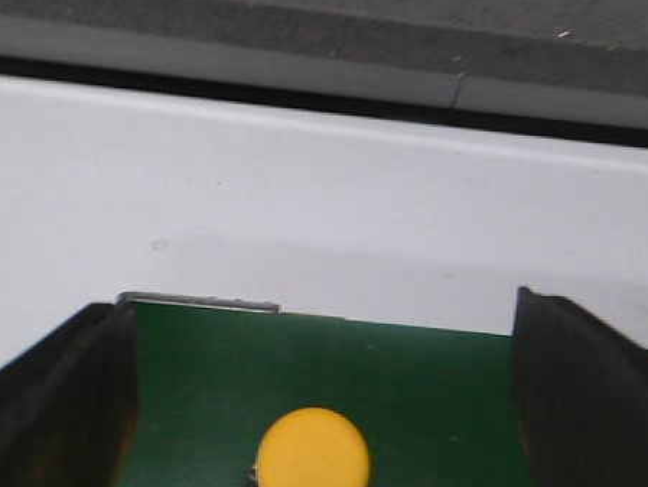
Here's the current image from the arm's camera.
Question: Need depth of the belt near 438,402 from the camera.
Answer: Around 33.2 centimeters.

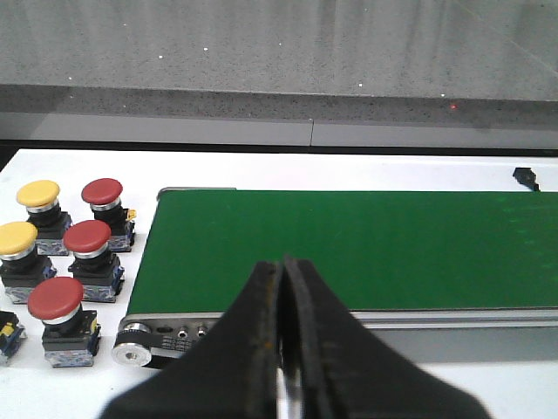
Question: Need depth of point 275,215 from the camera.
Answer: Around 41.0 centimeters.

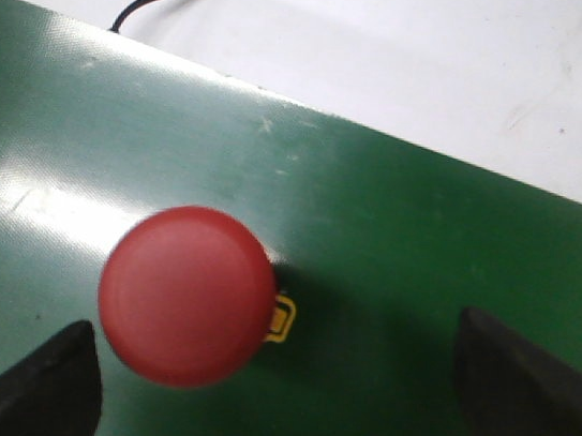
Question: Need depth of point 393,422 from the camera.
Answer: Around 18.4 centimeters.

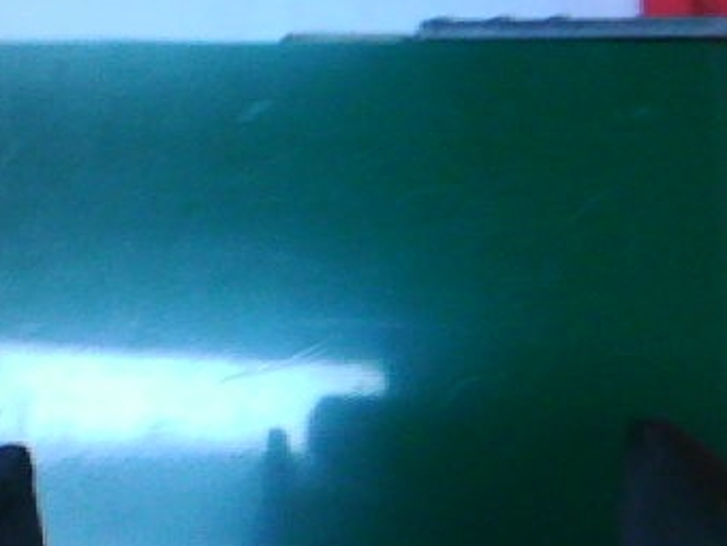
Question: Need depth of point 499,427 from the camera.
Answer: Around 23.6 centimeters.

